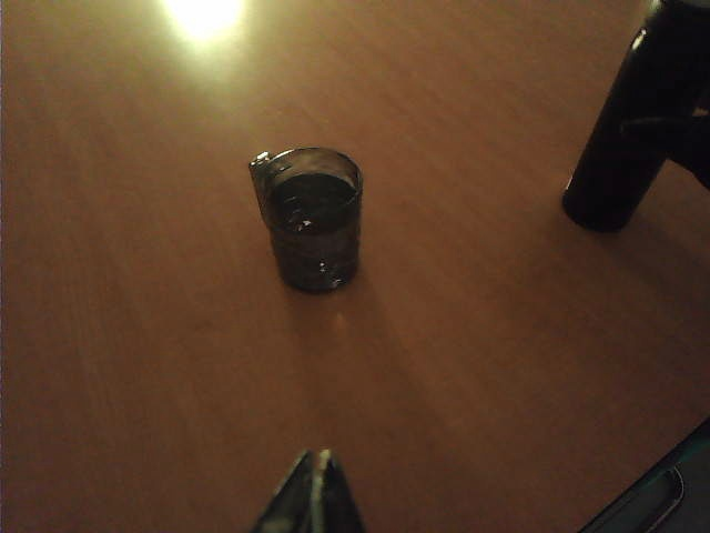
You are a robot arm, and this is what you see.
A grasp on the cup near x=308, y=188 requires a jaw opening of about 0.07 m.
